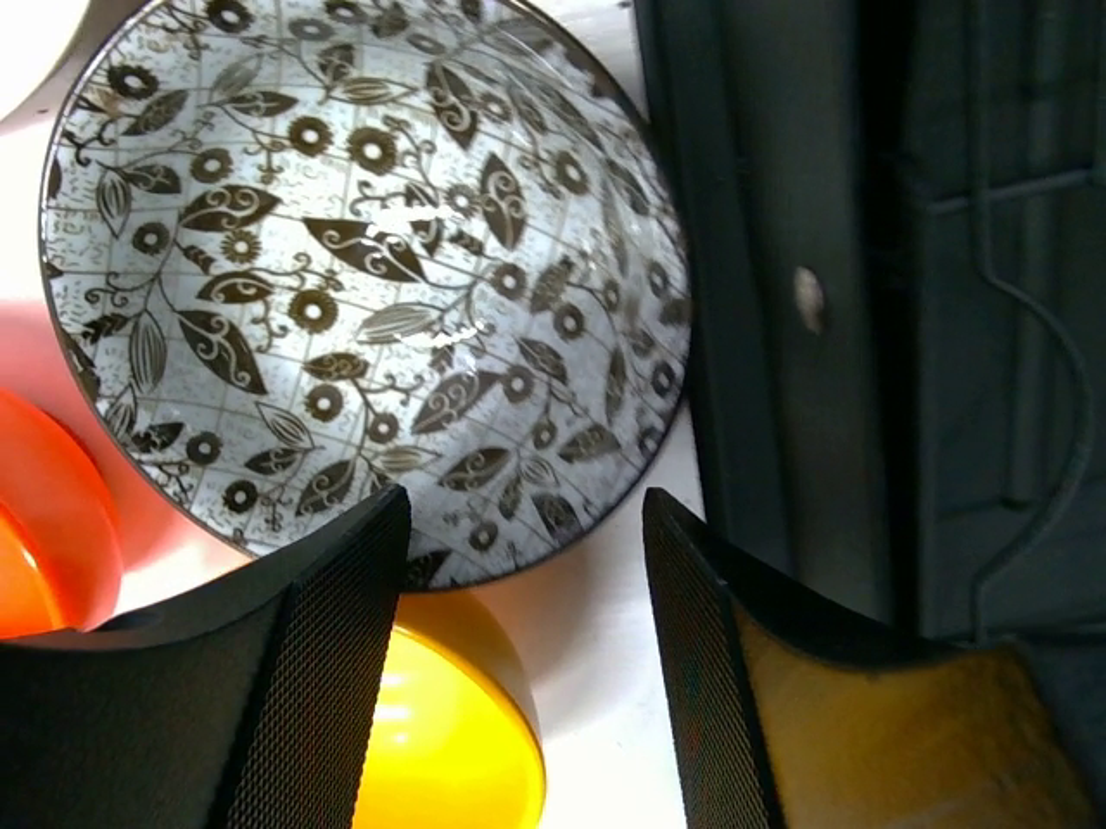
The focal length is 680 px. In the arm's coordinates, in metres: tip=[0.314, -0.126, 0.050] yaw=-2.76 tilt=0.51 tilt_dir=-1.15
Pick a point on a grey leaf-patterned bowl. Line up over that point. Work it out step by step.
Grey leaf-patterned bowl: pixel (363, 249)
Where the gripper would land: (523, 499)
Gap right in the image ~ -0.040 m
Gap up in the image ~ 0.050 m
Image right, in the arm's axes = (cos(yaw), sin(yaw)) = (cos(-2.76), sin(-2.76)) = (-0.928, -0.372)
Image up, in the arm's axes = (-sin(yaw), cos(yaw)) = (0.372, -0.928)
Move = gap right * image right + gap up * image up = -0.040 * (-0.928, -0.372) + 0.050 * (0.372, -0.928) = (0.056, -0.032) m
Target = tip + move = (0.314, -0.126) + (0.056, -0.032) = (0.370, -0.158) m
Distance to move = sqrt(0.056**2 + (-0.032)**2) = 0.064 m
Lined up to begin with (within 0.02 m)? 0.064 >= 0.02, so no
